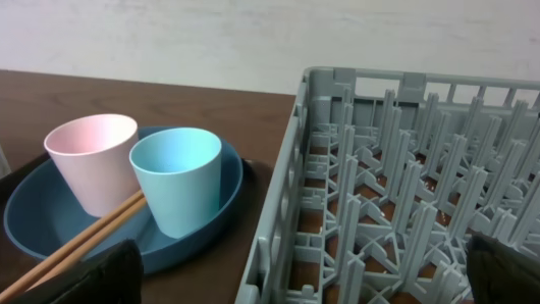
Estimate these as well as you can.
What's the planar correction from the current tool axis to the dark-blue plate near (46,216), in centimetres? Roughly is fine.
24 centimetres left; 12 centimetres down
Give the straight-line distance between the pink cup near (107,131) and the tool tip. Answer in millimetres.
approx. 305 millimetres
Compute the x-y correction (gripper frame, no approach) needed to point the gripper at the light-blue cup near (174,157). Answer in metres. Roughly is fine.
0.12 metres left; 0.07 metres down
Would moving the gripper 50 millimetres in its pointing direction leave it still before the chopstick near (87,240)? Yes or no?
yes
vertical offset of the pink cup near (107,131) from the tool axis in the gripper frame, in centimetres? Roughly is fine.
5 centimetres down
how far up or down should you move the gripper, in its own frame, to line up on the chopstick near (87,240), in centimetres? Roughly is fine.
9 centimetres down
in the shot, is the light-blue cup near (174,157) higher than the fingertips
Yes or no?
yes
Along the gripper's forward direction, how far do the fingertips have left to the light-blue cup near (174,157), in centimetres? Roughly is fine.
approx. 21 centimetres
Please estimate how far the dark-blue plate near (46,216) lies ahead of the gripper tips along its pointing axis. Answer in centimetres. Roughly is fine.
approx. 18 centimetres
